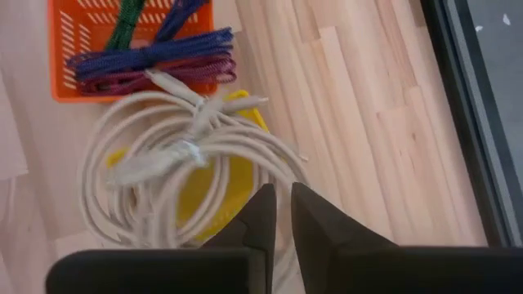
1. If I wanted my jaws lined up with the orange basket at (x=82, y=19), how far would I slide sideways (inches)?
Left 7.9 inches
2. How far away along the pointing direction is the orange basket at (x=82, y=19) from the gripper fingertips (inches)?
8.6 inches
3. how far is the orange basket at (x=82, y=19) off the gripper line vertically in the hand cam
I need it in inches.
Up 3.4 inches
